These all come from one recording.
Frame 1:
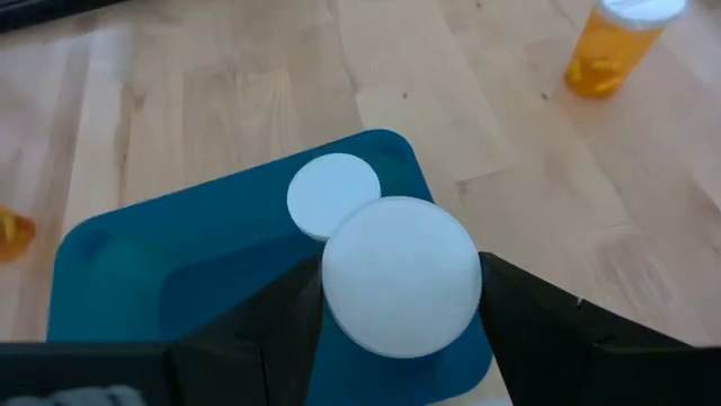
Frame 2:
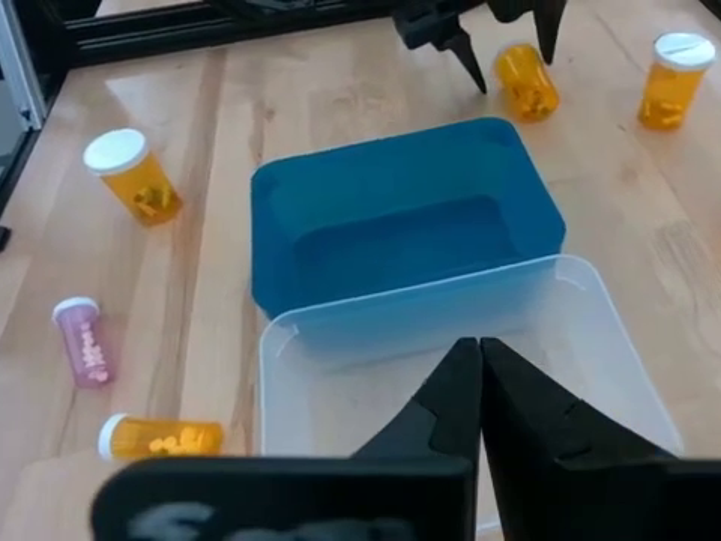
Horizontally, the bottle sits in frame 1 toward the right.
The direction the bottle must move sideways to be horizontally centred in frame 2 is right.
